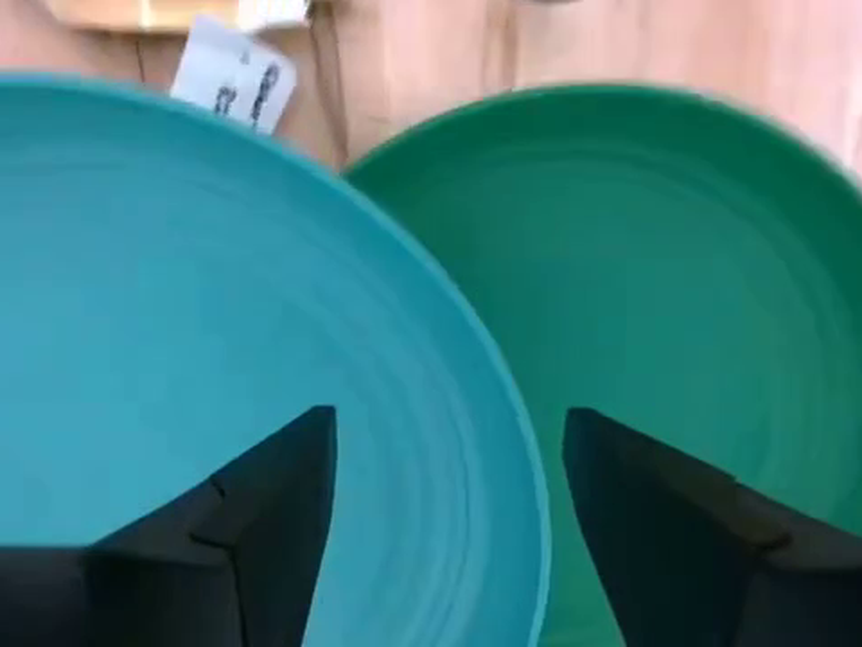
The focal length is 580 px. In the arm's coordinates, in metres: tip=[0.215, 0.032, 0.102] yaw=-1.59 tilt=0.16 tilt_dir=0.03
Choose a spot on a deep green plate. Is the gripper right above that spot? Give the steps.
Deep green plate: at (721, 270)
Spot straight below the gripper: (431, 315)
Offset right in the image ≈ 0.109 m
Offset up in the image ≈ 0.017 m
Image right, in the arm's axes = (cos(yaw), sin(yaw)) = (cos(-1.59), sin(-1.59)) = (-0.019, -1.000)
Image up, in the arm's axes = (-sin(yaw), cos(yaw)) = (1.000, -0.019)
Move = offset right * image right + offset up * image up = 0.109 * (-0.019, -1.000) + 0.017 * (1.000, -0.019) = (0.015, -0.109) m
Target = tip + move = (0.215, 0.032) + (0.015, -0.109) = (0.230, -0.077) m
Length of the move = sqrt(0.015^2 + (-0.109)^2) = 0.110 m
Lined up (within 0.02 m)? 0.110 >= 0.02, so no
